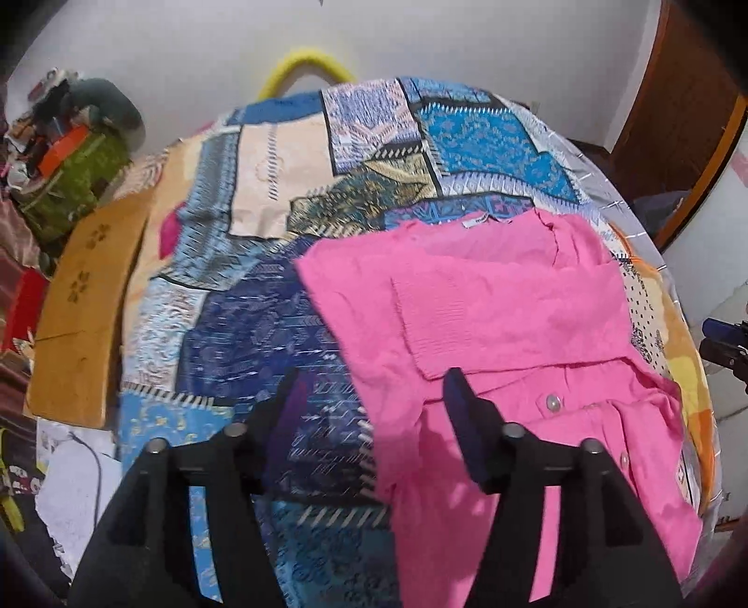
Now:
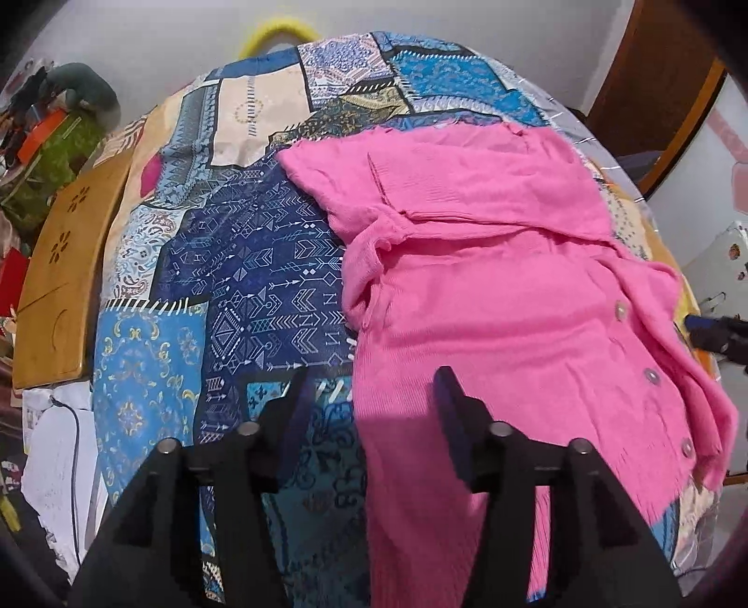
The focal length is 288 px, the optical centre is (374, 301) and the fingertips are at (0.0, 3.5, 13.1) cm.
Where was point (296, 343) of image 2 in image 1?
[316, 476]
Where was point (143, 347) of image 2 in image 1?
[170, 435]
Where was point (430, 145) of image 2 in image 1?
[456, 261]
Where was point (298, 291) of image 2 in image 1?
[318, 428]
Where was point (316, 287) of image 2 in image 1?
[335, 425]
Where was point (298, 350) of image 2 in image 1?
[317, 481]
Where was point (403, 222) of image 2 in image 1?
[421, 383]
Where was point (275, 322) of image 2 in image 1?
[297, 454]
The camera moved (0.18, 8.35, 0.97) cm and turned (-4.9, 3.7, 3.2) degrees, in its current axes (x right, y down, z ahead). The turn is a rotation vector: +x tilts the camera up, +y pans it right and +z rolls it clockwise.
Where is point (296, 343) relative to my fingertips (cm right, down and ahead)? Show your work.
Same point in image 1: (316, 476)
Lens distortion: too large to triangulate
Estimated depth ~ 16.7 cm
Right of the camera ~ -4.7 cm
Down from the camera ~ 2.5 cm
Offset = (right, down, depth) - fingertips = (-4.7, 2.5, 16.7) - (0.0, 3.5, 13.1) = (-4.7, -1.0, 3.6) cm
Between the fingers? no
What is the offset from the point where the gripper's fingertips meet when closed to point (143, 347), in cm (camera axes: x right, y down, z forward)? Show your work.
Same point in image 1: (170, 435)
Lens distortion: too large to triangulate
Estimated depth ~ 19.2 cm
Right of the camera ~ -20.6 cm
Down from the camera ~ 4.1 cm
Offset = (right, down, depth) - fingertips = (-20.6, 4.1, 19.2) - (0.0, 3.5, 13.1) = (-20.6, 0.6, 6.1) cm
Between the fingers? no
